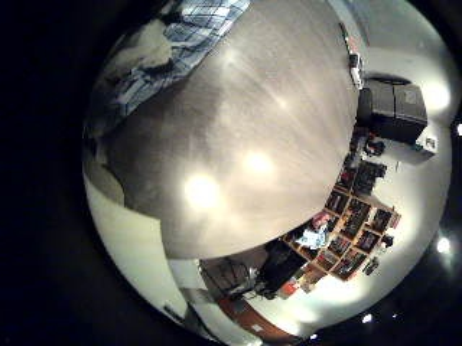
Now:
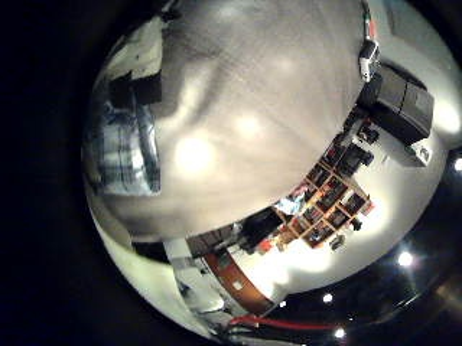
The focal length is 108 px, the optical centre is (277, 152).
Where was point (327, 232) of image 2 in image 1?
[358, 260]
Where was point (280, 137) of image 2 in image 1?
[315, 121]
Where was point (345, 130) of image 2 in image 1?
[352, 150]
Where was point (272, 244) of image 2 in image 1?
[296, 286]
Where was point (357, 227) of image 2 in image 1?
[389, 242]
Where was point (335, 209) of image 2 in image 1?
[362, 232]
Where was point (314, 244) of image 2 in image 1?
[345, 276]
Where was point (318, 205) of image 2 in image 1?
[343, 234]
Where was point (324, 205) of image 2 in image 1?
[349, 233]
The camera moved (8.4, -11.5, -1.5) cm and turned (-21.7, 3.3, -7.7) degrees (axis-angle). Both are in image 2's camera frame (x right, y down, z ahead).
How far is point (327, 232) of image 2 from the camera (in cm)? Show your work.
Match in image 1: (358, 260)
Lens distortion: too large to triangulate
Estimated depth ≈ 176.2 cm
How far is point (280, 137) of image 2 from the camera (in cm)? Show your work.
Match in image 1: (315, 121)
Lens distortion: small
Corrected for the turn = (315, 121) rotated by (21.7, -3.3, 7.7) degrees = (322, 77)
Disparity in y = 77 - 137 = -60 px
Pixels from centre = 77 - 152 = -75 px
Depth = (focal length · move down - pixels from centre · move ahead) / disparity = (108 · (-11.5) - (-75) · (-1.5)) / (-60) = (-1242 - 112.5) / (-60) = -1354.5 / (-60) = 22.6 cm
